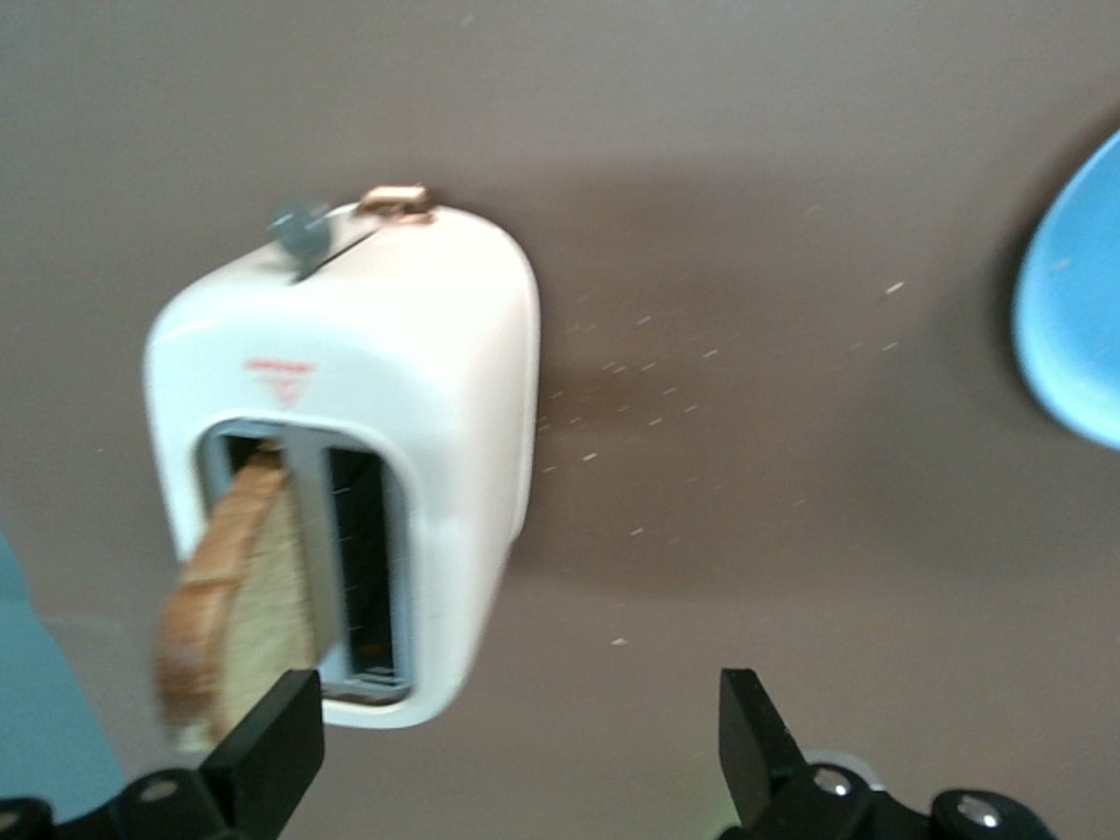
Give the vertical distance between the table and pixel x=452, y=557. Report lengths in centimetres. It's 16.1 cm up.
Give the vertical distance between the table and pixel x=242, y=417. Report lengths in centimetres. Its height is 16.2 cm.
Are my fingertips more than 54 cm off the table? no
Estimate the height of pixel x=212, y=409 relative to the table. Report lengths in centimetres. It's 16.3 cm up.
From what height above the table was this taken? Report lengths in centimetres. The camera is at 37.3 cm.
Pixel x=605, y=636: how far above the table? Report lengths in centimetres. It's 0.0 cm up.
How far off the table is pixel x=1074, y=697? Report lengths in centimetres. It's 0.0 cm up.
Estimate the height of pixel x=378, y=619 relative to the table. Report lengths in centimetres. It's 14.7 cm up.
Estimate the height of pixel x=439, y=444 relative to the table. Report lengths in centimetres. It's 16.2 cm up.
